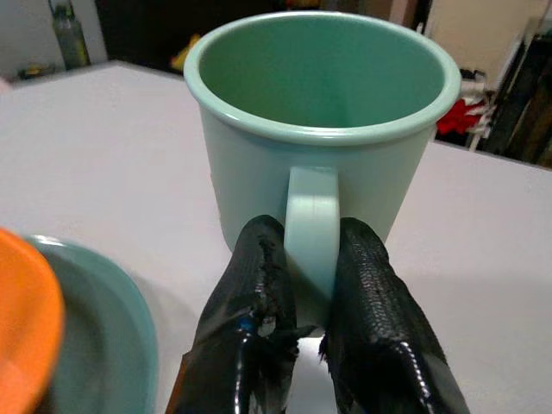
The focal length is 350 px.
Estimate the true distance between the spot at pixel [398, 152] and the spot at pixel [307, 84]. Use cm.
7.7

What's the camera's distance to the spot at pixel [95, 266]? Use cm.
23.2

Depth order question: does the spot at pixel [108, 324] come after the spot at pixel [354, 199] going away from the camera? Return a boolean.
True

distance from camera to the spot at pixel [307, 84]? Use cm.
15.7

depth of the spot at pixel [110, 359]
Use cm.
18.3

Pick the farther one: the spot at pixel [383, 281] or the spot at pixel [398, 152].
spot at pixel [398, 152]

